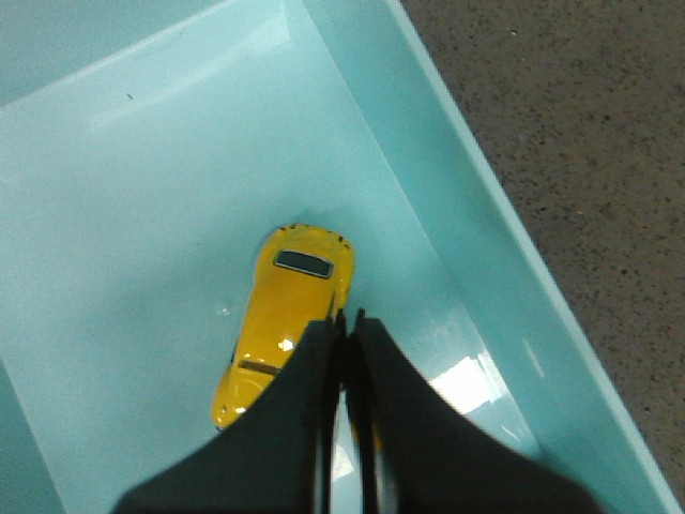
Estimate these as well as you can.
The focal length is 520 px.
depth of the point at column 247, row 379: 233 mm
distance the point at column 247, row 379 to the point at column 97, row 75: 182 mm
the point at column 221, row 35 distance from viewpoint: 284 mm
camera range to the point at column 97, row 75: 285 mm
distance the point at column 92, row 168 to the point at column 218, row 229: 75 mm
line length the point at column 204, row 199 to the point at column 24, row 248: 97 mm
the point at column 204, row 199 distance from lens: 275 mm
